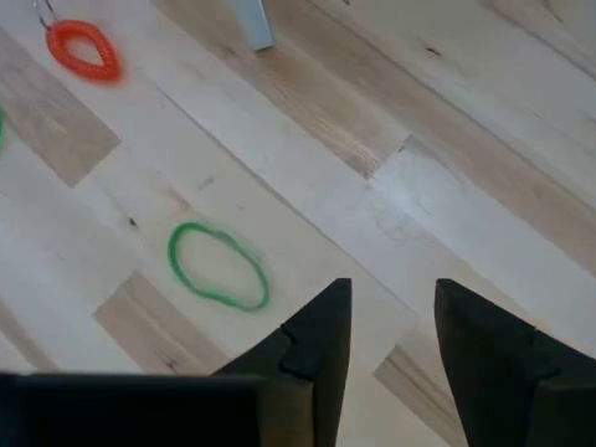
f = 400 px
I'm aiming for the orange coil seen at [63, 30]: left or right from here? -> Left
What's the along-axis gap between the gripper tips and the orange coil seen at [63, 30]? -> 231 millimetres
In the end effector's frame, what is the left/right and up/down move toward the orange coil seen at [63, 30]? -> 226 millimetres left, then 87 millimetres up
